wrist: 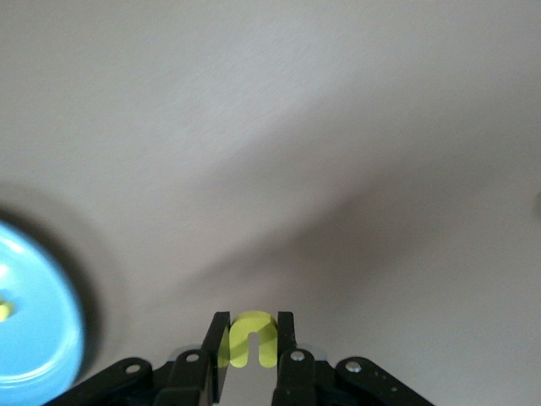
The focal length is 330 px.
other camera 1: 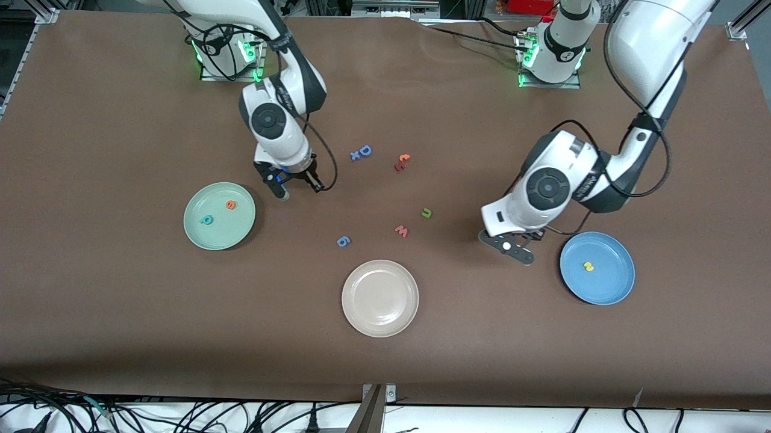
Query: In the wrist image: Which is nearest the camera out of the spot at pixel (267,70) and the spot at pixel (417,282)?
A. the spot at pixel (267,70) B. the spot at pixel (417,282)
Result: A
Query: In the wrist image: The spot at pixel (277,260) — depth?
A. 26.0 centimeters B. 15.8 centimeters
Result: A
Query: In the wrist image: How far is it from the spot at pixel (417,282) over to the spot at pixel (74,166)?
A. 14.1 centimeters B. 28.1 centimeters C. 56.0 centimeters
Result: B
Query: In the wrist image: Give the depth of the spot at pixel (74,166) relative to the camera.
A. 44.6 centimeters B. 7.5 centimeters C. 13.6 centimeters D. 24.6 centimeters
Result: D
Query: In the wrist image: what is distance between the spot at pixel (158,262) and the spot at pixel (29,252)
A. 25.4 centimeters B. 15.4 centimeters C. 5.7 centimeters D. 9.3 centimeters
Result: D
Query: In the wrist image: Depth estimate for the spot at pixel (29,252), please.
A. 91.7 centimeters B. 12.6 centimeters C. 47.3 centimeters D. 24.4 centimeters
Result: D
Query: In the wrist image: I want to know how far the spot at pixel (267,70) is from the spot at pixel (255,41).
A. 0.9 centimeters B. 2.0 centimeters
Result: B
